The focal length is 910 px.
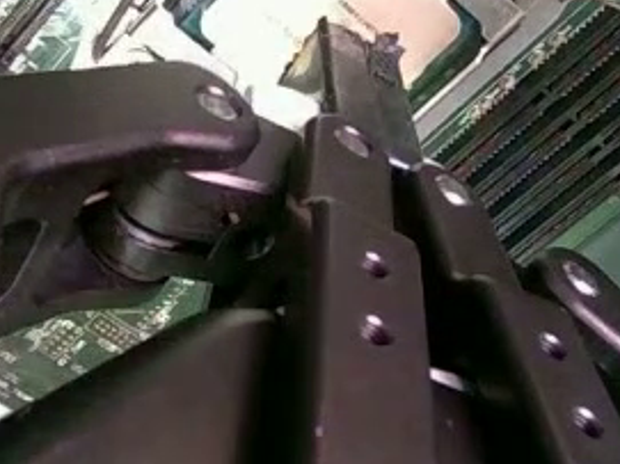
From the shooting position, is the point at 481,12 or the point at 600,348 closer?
the point at 600,348

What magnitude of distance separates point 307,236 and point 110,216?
0.087 ft

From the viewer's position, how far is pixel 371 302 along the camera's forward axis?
8.8cm

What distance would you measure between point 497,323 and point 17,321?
0.051 m

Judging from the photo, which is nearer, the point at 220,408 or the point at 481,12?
the point at 220,408

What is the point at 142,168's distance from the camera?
102 mm

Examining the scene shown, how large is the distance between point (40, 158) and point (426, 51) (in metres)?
0.119

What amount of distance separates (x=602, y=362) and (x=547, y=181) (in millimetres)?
110

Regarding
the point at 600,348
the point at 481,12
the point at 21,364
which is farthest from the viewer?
the point at 21,364

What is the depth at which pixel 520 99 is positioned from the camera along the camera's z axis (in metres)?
0.203

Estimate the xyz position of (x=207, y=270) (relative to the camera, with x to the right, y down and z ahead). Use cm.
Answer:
(-1.3, 0.5, 11.4)

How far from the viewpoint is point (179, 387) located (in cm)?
7.6

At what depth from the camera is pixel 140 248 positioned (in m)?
0.109

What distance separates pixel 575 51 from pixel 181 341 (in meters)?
0.142

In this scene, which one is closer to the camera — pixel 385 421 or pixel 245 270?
pixel 385 421

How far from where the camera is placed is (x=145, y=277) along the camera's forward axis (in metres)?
0.111

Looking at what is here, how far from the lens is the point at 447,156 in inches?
8.30

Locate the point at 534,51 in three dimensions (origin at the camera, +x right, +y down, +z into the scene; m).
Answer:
(0.049, -0.040, 0.199)

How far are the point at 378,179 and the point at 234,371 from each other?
4.3 centimetres

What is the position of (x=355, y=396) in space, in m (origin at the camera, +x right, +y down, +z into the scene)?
(0.004, 0.013, 0.075)

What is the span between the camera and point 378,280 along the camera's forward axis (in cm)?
9.2

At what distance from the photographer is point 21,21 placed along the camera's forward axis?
0.605 ft

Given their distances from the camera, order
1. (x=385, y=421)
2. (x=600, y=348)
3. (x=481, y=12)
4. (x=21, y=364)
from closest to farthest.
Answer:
1. (x=385, y=421)
2. (x=600, y=348)
3. (x=481, y=12)
4. (x=21, y=364)
